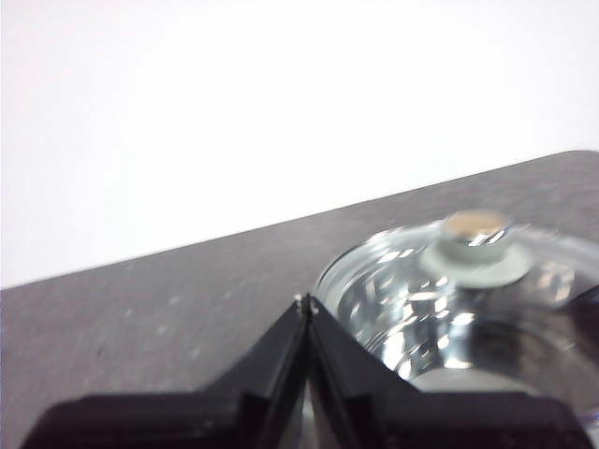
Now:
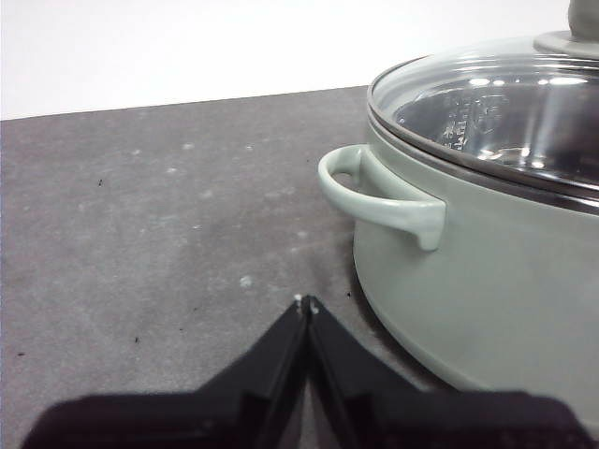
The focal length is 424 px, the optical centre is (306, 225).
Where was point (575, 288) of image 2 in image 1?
out of view
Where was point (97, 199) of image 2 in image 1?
[94, 374]
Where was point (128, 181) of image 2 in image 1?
[119, 348]
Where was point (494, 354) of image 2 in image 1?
out of view
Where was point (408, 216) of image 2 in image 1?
hidden
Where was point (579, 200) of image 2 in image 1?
hidden
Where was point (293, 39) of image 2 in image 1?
[253, 184]
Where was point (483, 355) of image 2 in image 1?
out of view
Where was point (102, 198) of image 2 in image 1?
[98, 372]
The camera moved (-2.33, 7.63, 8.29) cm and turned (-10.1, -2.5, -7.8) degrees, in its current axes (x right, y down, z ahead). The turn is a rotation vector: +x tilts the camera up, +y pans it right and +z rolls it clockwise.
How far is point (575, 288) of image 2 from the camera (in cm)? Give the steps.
Same point in image 1: out of view, so can't triangulate
Estimated depth ≈ 15.6 cm
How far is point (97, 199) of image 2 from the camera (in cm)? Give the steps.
Same point in image 1: (94, 374)
Lens distortion: small
Corrected for the turn = (94, 374) rotated by (10.1, 2.5, 7.8) degrees = (112, 266)
Parallax in y = 266 − 199 = 67 px
Pixels from centre = 266 − 225 = 41 px
Depth = (focal length × move down − pixels from centre × move ahead) / parallax = (424 × 7.63 − 41 × 8.29) / 67 = (3235.12 − 339.89) / 67 = 2895.23 / 67 = 43.2 cm
